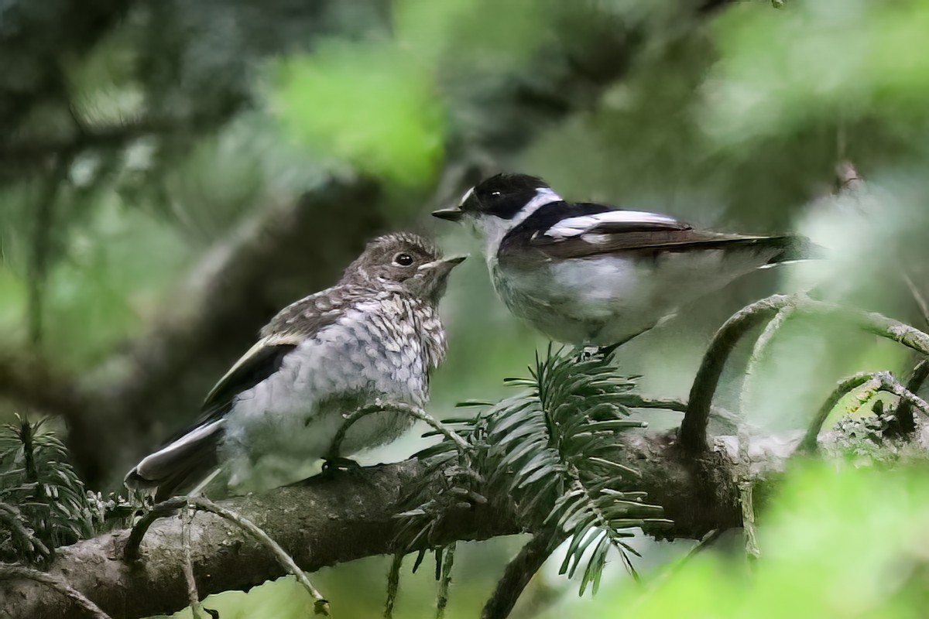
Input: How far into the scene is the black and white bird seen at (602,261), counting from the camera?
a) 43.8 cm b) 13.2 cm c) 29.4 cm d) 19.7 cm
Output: a
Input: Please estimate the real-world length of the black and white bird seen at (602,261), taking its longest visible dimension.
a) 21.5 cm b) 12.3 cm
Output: b
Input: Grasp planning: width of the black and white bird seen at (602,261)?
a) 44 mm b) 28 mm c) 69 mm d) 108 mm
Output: a
